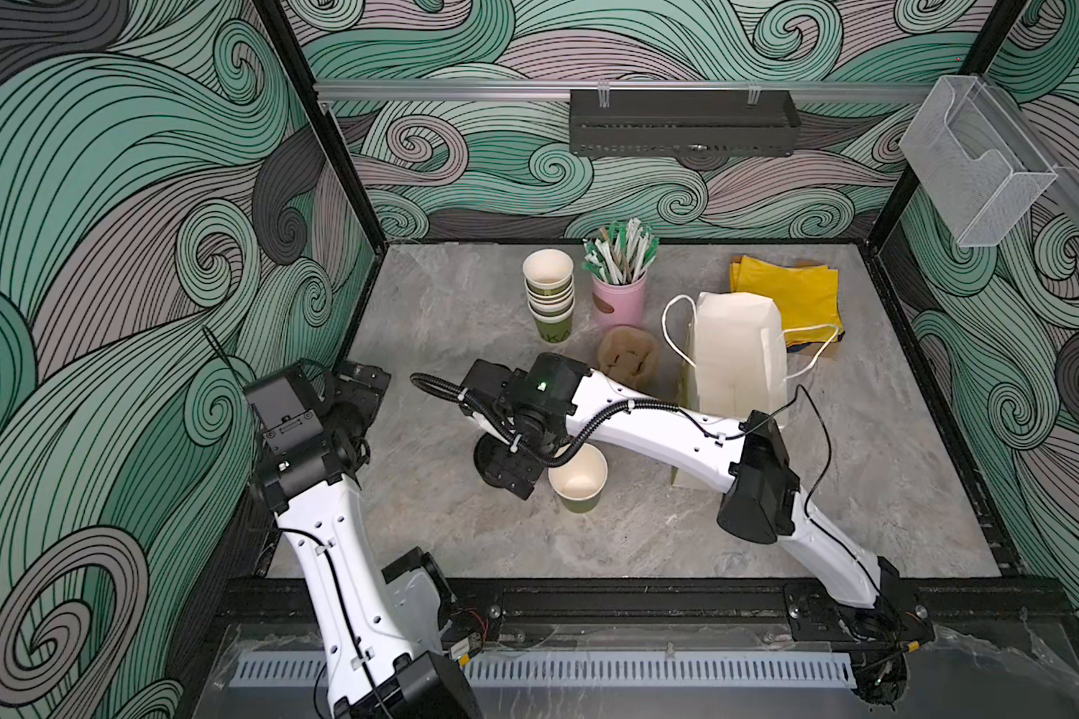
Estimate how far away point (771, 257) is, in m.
1.211
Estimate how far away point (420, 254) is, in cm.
121.6
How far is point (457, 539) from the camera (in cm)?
81.8
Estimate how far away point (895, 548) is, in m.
0.807
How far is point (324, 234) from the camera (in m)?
1.054
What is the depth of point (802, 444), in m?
0.917
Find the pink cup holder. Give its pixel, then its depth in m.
(612, 305), 0.995 m
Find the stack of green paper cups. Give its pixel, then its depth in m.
(548, 274), 0.968 m
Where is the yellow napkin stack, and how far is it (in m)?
(809, 299), 1.066 m
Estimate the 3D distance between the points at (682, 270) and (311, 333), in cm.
77.1
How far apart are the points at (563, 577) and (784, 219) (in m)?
0.894
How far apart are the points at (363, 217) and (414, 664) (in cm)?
99.4
